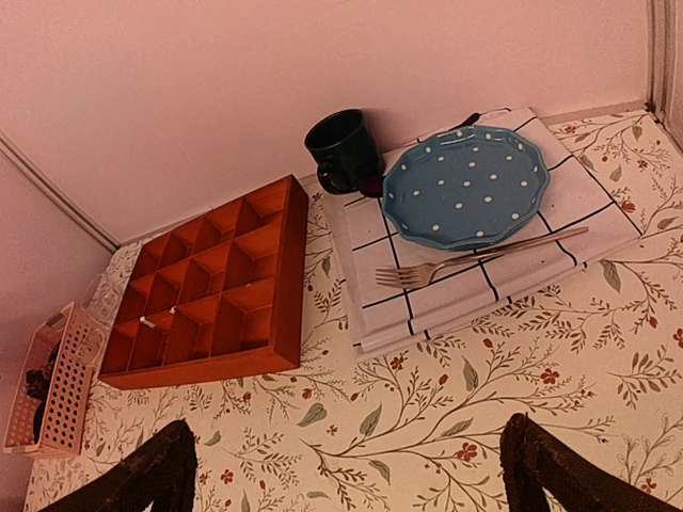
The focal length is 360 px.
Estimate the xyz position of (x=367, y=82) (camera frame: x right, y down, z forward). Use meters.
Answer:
(0.033, -0.231, 0.456)

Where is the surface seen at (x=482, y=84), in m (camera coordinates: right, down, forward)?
(0.189, -0.228, 0.431)

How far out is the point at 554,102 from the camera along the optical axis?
42.5cm

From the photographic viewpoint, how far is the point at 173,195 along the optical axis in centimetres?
67.4

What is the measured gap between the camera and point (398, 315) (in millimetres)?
351

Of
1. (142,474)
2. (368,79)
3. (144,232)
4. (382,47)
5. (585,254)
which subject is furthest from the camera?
(144,232)

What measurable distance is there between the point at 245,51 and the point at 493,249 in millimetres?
402

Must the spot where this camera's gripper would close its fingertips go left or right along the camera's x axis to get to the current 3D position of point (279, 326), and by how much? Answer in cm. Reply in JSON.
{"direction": "left", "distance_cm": 6.6}

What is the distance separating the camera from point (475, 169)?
409mm

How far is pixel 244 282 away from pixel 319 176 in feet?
0.549

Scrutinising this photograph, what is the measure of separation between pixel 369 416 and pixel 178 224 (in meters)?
0.603

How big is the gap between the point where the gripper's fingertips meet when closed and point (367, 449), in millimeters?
226

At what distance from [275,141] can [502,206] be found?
0.358 m

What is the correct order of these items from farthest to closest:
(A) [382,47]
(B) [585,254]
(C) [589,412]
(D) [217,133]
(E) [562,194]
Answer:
(D) [217,133] > (A) [382,47] > (E) [562,194] > (B) [585,254] > (C) [589,412]

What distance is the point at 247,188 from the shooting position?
0.638 m

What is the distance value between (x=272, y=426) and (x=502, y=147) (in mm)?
413

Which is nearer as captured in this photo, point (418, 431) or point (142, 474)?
point (142, 474)

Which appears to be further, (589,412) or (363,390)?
(363,390)

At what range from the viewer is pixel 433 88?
449mm

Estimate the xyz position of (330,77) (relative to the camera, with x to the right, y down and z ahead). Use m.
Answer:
(-0.017, -0.239, 0.455)

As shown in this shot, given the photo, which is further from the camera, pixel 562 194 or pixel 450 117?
pixel 450 117

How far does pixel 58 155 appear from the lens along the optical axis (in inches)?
23.86

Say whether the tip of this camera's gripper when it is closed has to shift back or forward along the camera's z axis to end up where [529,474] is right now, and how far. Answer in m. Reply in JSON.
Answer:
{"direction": "back", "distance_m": 0.018}

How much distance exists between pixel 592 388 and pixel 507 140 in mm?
303

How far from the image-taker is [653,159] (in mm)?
308

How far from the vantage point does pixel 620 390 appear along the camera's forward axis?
0.706 feet

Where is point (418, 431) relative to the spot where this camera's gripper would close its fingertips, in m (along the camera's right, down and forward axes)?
(0.062, 0.097, 0.183)
